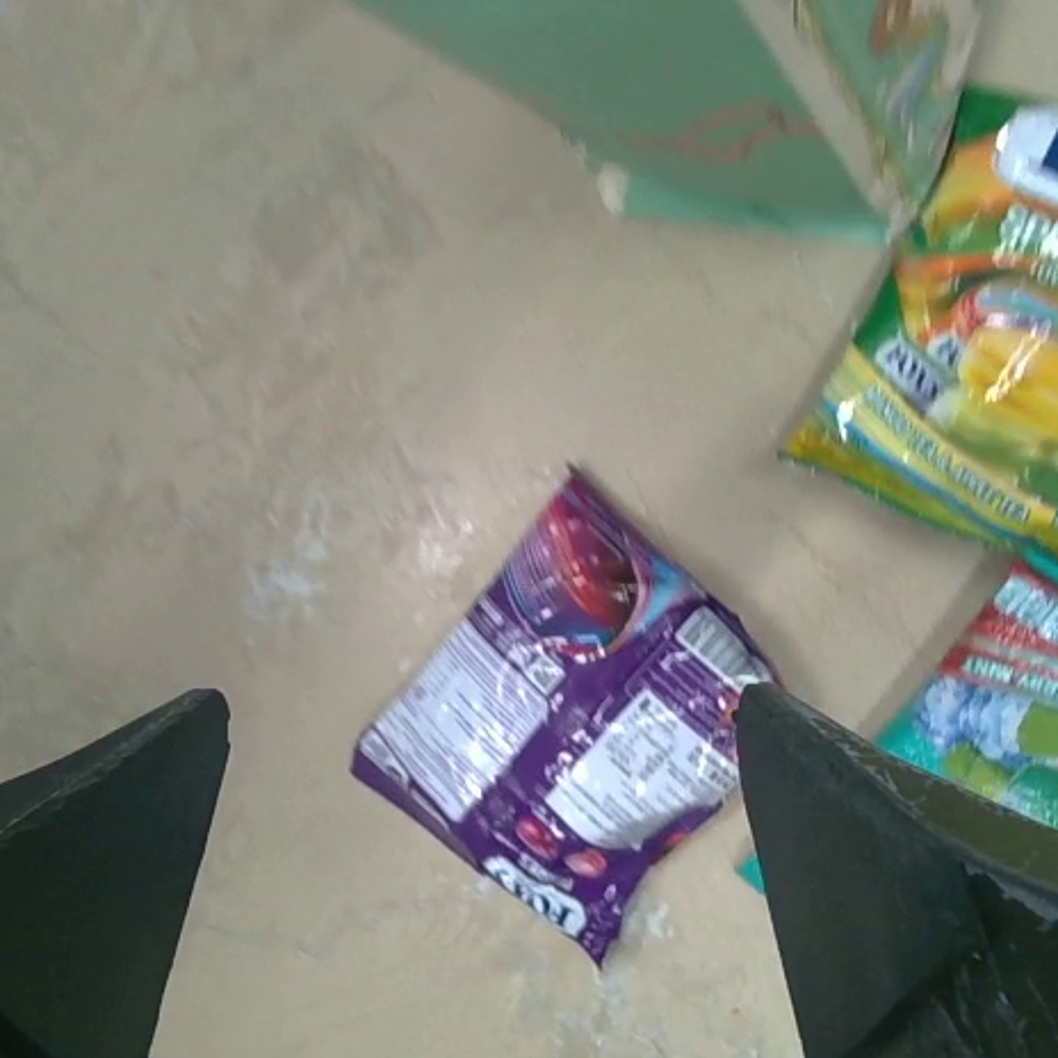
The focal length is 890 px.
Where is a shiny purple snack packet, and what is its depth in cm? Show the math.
Location: (559, 742)
Edges: (469, 864), (689, 578)
Apparent span = √((689 − 469)² + (864 − 578)²) = 361 px
Physical span ≈ 14.2 cm
Distance from the camera = focal length × physical span / apparent span = 890 × 14.2 / 361 = 35.0 cm
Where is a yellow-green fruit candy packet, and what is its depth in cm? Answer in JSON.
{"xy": [1036, 388], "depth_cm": 29.6}
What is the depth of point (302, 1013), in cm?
40.4
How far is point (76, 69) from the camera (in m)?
0.453
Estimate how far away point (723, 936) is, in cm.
34.9
